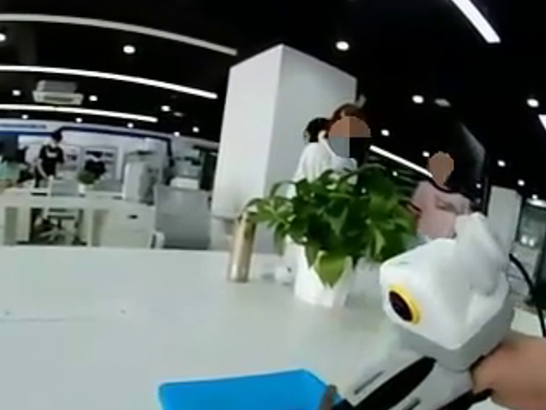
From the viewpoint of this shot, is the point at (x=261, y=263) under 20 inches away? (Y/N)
N

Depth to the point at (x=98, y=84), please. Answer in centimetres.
449.3 centimetres

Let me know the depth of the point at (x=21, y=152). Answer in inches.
161.6 inches

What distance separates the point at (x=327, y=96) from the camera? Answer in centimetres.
341.1 centimetres

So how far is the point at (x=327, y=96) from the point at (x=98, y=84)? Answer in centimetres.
311.5 centimetres

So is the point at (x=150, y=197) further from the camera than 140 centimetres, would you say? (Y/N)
Y

